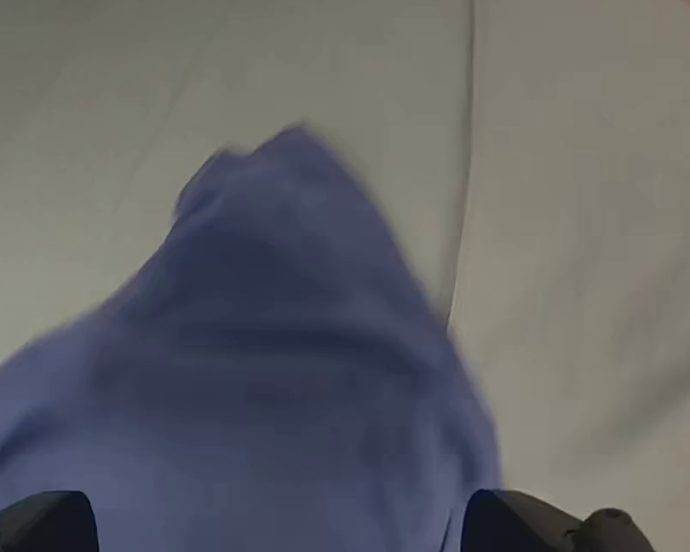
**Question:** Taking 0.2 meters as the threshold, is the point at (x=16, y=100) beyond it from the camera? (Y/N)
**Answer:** Y.

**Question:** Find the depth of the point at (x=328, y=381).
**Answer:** Around 0.221 meters.

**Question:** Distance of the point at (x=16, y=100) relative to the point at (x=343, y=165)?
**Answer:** Around 0.355 meters.

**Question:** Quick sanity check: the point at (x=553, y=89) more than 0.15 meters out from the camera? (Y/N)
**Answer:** Y.

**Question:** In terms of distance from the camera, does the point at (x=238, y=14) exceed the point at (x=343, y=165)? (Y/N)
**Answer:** Y.

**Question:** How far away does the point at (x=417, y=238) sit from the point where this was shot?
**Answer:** Around 0.262 meters.

